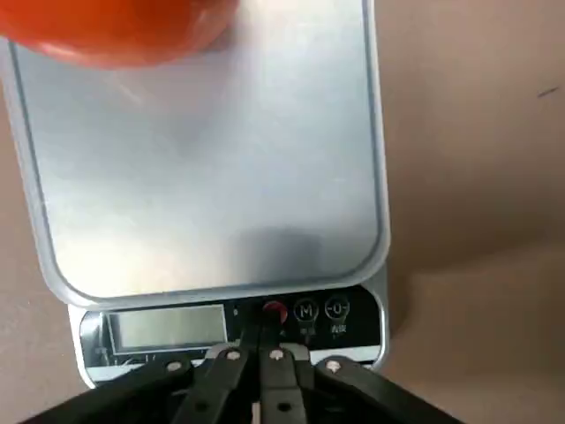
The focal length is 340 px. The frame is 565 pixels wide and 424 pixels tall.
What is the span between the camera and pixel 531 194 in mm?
174

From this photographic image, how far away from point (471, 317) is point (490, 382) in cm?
3.9

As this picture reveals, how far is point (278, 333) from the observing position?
0.128 m

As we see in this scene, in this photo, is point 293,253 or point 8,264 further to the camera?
point 8,264

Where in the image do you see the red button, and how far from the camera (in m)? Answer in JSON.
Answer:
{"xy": [274, 311], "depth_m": 0.148}

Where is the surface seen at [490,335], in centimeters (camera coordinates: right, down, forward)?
(11.1, 6.4, 18.3)

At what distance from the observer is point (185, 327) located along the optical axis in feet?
0.523

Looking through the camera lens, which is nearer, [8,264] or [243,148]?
[243,148]

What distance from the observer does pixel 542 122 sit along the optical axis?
6.69 inches

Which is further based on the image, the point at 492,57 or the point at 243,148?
the point at 492,57

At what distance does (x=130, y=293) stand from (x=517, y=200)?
191 millimetres

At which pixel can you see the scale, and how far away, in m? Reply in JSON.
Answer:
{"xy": [203, 168], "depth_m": 0.136}

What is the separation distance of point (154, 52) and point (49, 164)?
0.074 meters

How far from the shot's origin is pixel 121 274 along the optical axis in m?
0.140

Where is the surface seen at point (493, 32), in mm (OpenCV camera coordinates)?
(102, -90, 165)

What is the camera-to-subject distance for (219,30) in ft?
0.346

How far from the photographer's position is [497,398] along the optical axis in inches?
7.39

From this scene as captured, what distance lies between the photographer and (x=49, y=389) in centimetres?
18.3

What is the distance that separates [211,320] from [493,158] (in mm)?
160
